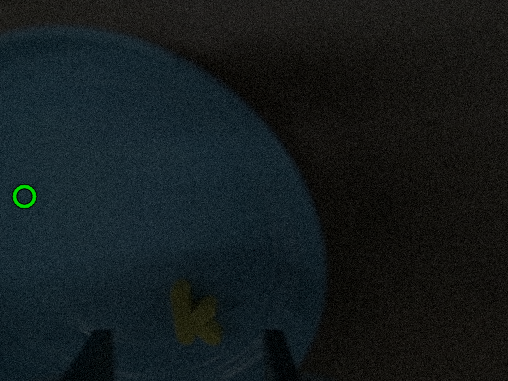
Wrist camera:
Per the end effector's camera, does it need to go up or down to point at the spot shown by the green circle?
up

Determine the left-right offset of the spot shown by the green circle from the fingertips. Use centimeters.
left: 7.6

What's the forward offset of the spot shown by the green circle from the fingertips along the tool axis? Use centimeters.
3.4

